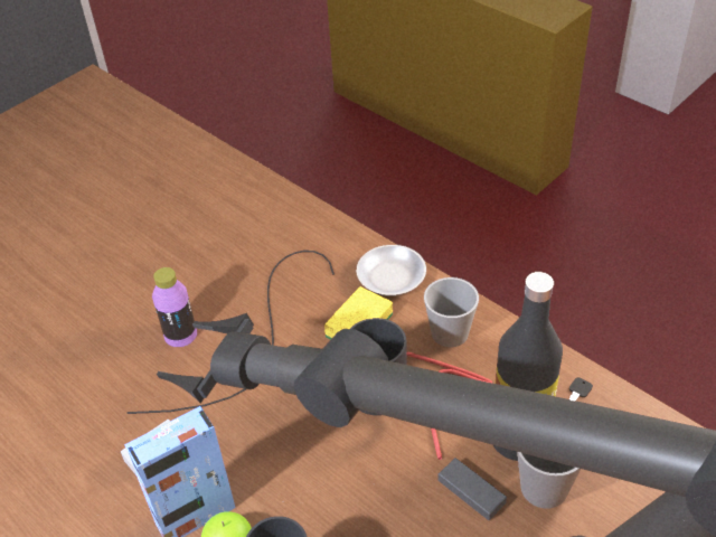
Looking at this photo, would you say pixel (368,218) is nearer to the camera than the bottle near (173,309)?
[A] No [B] Yes
Answer:
[A]
Compute the depth of pixel (243,434) in camera coordinates.
[A] 1.3 m [B] 2.8 m
Answer:
[A]
What's the z-distance of the bowl near (391,270) from the camera?
[A] 1.5 m [B] 0.7 m [C] 0.4 m [D] 0.2 m
Answer:
[A]
The cup near (451,303) vs pixel (91,28), which is nearer the lens?
[A] the cup near (451,303) [B] pixel (91,28)
Answer:
[A]
From where this photo was taken, how far away is pixel (459,371)?
[A] 5.5 m [B] 2.1 m [C] 3.4 m [D] 1.3 m
Answer:
[D]
Pixel (571,476) and pixel (37,130): which is further from the camera?
[A] pixel (37,130) [B] pixel (571,476)
Answer:
[A]
So how far away from us is pixel (278,468) in this picture?
[A] 0.2 m [B] 0.3 m [C] 0.6 m [D] 1.2 m
Answer:
[D]
